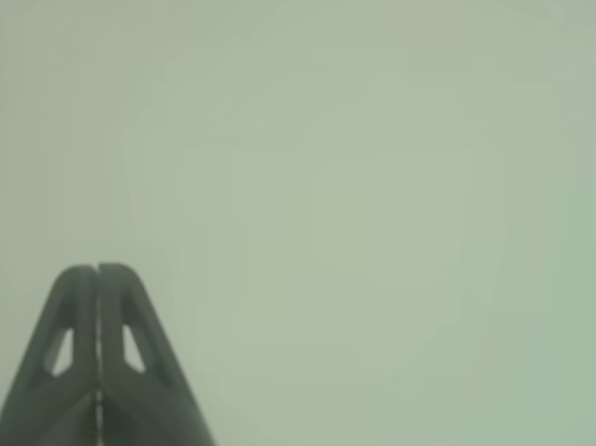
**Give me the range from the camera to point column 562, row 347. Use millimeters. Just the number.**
969

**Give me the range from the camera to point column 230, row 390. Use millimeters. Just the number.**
948

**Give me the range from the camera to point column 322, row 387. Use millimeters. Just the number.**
962

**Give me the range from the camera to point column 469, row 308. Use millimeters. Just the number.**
922

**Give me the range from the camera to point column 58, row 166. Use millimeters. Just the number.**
745

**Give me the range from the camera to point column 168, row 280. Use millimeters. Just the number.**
846

